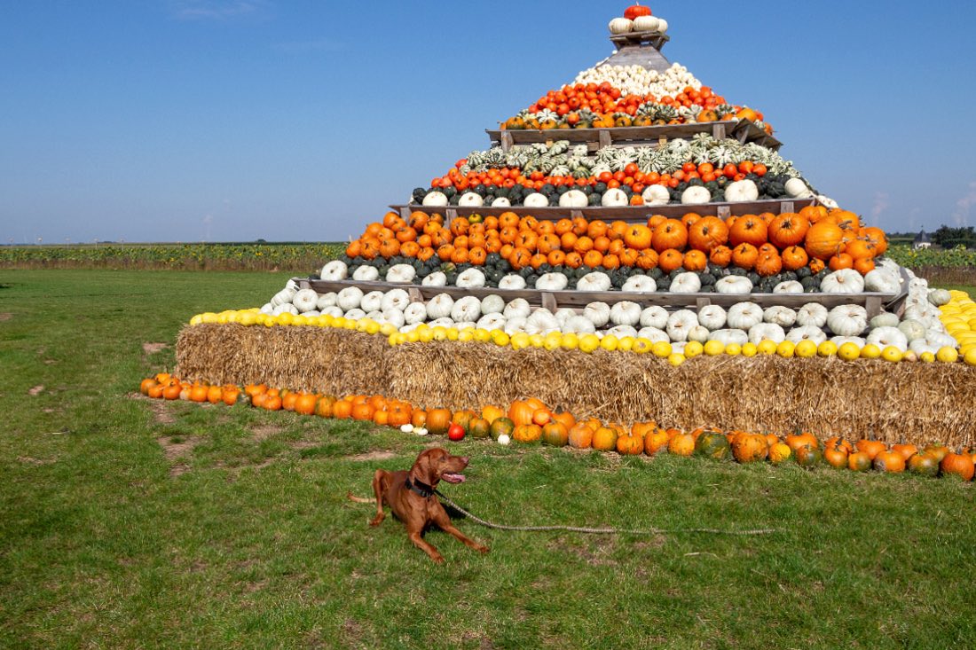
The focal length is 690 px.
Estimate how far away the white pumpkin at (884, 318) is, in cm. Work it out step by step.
Endpoints: (869, 321), (899, 319)
Physical size ≈ 34.8 cm
Size in pixels = √((899 − 869)² + (321 − 319)²) = 30 px
Depth = focal length × physical size / size in pixels = 690 × 34.8 / 30 = 800.4 cm
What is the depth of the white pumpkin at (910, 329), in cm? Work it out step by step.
Endpoints: (905, 319), (919, 339)
Physical size ≈ 27.1 cm
Size in pixels = √((919 − 905)² + (339 − 319)²) = 24 px
Depth = focal length × physical size / size in pixels = 690 × 27.1 / 24 = 779.1 cm
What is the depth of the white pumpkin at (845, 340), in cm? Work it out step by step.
Endpoints: (830, 340), (864, 343)
Physical size ≈ 38.0 cm
Size in pixels = √((864 − 830)² + (343 − 340)²) = 34 px
Depth = focal length × physical size / size in pixels = 690 × 38.0 / 34 = 771.2 cm
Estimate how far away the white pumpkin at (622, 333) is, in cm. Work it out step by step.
Endpoints: (607, 333), (637, 331)
Physical size ≈ 38.7 cm
Size in pixels = √((637 − 607)² + (333 − 331)²) = 30 px
Depth = focal length × physical size / size in pixels = 690 × 38.7 / 30 = 890.1 cm
